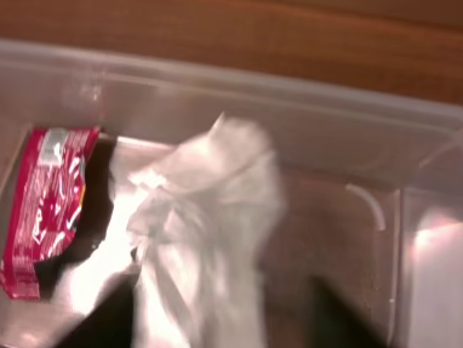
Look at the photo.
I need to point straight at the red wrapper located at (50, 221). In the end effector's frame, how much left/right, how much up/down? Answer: 11.3 centimeters left, 7.7 centimeters down
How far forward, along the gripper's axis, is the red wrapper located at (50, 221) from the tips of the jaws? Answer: 13.7 centimeters
